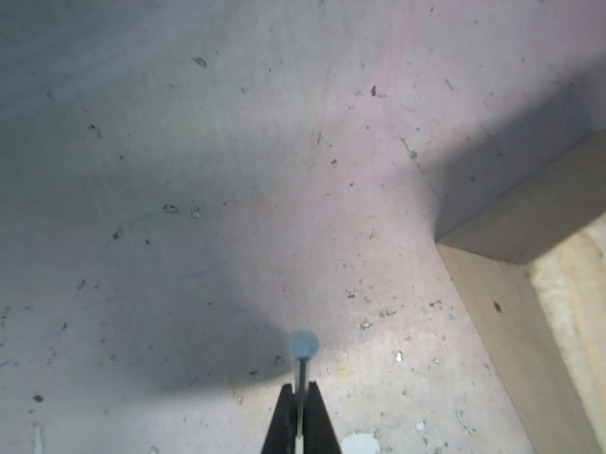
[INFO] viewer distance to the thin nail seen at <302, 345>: 102 millimetres
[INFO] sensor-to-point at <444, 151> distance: 101 millimetres
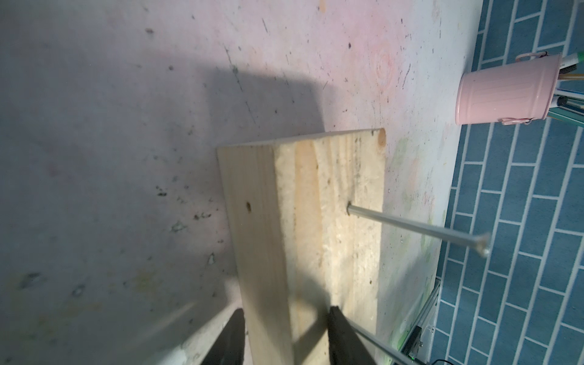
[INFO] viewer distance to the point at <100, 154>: 63 millimetres
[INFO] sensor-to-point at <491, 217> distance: 501 millimetres
